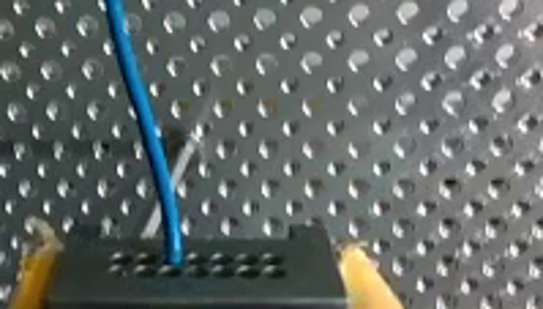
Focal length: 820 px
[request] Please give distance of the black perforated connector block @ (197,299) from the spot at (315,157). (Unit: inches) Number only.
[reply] 11
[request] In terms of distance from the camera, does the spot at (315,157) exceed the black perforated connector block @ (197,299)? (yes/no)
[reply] yes
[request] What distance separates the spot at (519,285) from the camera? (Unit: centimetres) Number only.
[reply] 40
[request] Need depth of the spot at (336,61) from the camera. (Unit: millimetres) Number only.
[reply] 363
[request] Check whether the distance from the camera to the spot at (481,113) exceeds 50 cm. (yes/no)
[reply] no
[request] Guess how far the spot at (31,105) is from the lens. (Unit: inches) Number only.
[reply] 15
